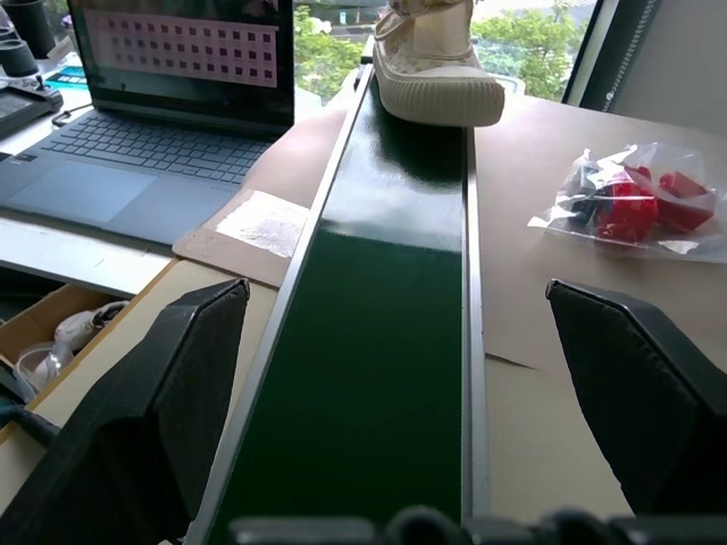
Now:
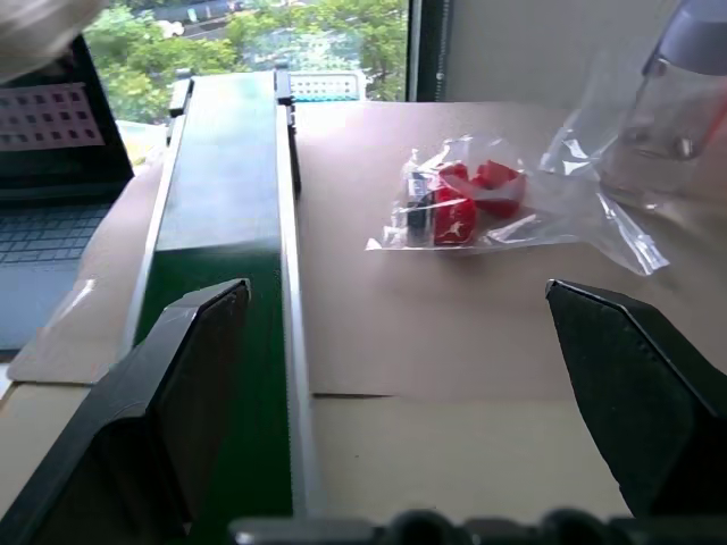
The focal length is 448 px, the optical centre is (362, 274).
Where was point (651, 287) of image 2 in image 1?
out of view
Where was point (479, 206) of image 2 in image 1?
[661, 210]
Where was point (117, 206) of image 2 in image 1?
[287, 135]
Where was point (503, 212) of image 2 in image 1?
[688, 222]
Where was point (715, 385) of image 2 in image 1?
on the gripper
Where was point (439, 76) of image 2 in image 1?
[609, 96]
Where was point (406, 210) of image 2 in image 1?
[575, 198]
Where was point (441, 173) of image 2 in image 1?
[626, 168]
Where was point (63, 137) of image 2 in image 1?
[244, 74]
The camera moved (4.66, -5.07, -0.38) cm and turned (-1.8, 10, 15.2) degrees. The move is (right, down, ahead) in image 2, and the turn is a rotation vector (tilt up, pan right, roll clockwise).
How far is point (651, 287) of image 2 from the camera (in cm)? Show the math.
In image 1: out of view, so can't triangulate
Depth ≈ 31.8 cm
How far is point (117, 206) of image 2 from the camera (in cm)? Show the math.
In image 1: (287, 135)
Lens distortion: small
With the camera's turn undone = (287, 135) rotated by (1.8, -10, -15.2) degrees = (164, 149)
Disparity in y = 149 − 206 = -57 px
Pixels from centre = 149 − 274 = -125 px
Depth = (focal length × move down − pixels from centre × move ahead) ÷ disparity = (448 × (-5.07) − (-125) × (-0.38)) ÷ (-57) = (-2271.36 − 47.5) ÷ (-57) = -2318.86 ÷ (-57) = 40.7 cm
